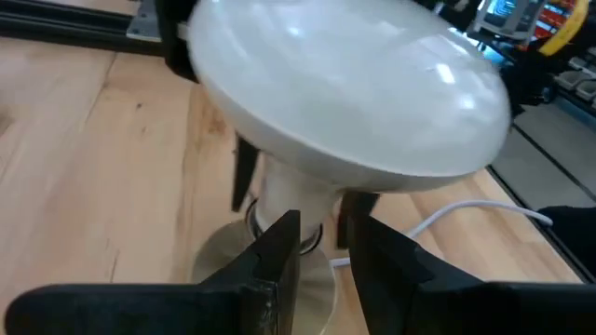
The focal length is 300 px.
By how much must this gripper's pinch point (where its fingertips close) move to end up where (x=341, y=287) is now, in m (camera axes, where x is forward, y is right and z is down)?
(0.111, 0.020, 0.067)

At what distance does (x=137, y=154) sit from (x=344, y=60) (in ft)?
0.80

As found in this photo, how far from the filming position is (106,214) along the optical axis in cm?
21.7

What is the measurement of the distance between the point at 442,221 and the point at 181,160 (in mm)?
255

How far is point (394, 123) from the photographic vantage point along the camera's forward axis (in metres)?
0.07

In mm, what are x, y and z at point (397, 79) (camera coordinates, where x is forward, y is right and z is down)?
(77, 25, -23)

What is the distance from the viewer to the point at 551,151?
2058 mm

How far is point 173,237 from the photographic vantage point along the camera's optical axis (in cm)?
21.7

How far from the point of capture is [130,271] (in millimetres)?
193

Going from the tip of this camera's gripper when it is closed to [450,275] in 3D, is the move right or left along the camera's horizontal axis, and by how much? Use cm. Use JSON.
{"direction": "right", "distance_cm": 2.0}

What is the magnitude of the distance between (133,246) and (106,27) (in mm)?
316

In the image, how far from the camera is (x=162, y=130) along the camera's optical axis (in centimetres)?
29.3

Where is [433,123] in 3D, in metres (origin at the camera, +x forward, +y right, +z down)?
(0.076, 0.034, -0.012)

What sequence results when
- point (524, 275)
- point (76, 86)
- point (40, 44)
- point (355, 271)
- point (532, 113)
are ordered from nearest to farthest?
point (355, 271) < point (524, 275) < point (76, 86) < point (40, 44) < point (532, 113)

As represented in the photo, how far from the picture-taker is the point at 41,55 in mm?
334

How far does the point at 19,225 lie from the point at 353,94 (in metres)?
0.24

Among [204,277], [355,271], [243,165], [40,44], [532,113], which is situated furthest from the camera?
[532,113]

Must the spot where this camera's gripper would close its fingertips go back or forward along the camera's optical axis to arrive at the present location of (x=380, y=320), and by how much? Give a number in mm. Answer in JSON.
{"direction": "back", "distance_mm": 32}

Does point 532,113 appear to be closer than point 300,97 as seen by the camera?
No

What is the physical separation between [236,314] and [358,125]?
0.161 ft

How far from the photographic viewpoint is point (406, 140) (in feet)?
0.24

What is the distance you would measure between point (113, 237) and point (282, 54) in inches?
7.72

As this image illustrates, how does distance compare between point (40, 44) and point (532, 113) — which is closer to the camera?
point (40, 44)

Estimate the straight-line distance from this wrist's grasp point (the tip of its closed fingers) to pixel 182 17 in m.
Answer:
0.12

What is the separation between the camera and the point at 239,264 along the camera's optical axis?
6.5 cm

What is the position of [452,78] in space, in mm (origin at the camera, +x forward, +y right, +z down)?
(84, 42, -26)

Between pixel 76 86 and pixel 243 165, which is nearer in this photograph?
pixel 243 165
